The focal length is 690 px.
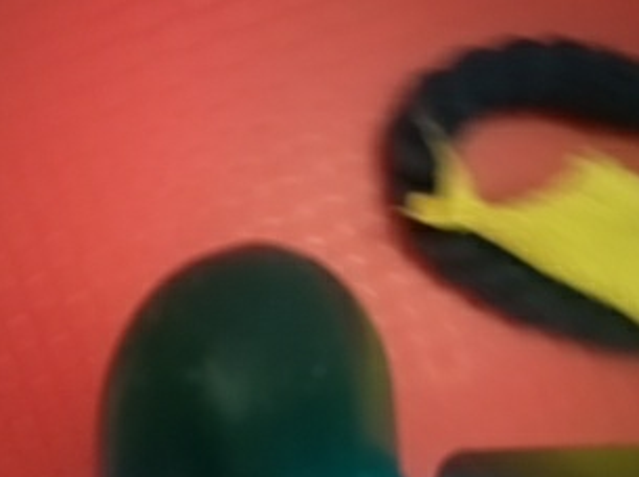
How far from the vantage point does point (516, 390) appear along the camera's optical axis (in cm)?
17.5

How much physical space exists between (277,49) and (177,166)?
39 millimetres

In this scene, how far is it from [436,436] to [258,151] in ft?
0.277

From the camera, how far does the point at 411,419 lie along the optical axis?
17.3 cm

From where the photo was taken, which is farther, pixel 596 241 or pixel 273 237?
pixel 273 237

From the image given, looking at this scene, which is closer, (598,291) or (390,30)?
(598,291)

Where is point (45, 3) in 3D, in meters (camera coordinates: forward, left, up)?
(0.173, 0.069, 0.060)

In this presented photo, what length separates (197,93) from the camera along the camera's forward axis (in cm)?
17.5

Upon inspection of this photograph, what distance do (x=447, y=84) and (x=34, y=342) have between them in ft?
0.388

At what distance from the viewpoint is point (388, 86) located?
17.9cm

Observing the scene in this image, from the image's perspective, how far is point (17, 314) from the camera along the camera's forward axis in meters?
0.167

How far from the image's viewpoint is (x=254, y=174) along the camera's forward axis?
17.4cm

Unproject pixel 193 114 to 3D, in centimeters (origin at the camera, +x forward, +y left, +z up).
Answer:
(17.4, 3.1, 3.1)

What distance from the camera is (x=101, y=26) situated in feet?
0.571

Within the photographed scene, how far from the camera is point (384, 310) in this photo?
17.4 cm

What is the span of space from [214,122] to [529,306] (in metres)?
0.088

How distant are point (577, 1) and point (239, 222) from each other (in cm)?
10.3

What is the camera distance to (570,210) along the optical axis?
0.145 metres

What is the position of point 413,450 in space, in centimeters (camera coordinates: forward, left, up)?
(17.2, -2.4, -5.3)

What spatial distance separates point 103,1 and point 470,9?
0.092 meters
